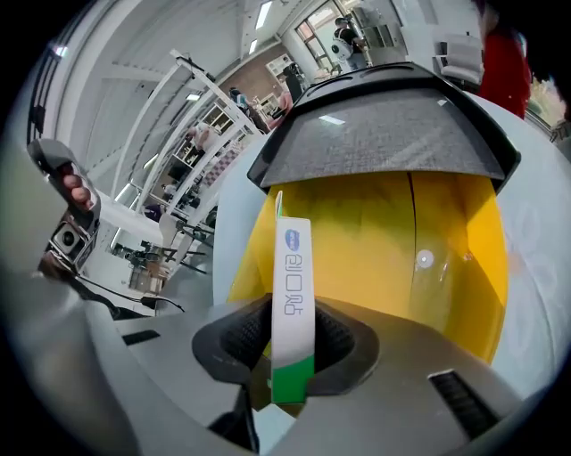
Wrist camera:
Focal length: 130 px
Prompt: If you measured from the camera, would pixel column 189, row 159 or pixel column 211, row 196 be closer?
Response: pixel column 211, row 196

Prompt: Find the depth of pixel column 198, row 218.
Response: 1.8 m

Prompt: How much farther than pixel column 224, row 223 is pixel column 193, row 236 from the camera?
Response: 1.0 m

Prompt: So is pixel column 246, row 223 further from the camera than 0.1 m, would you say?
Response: yes

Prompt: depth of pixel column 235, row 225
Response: 0.3 m

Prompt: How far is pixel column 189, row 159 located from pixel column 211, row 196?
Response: 5.5 m

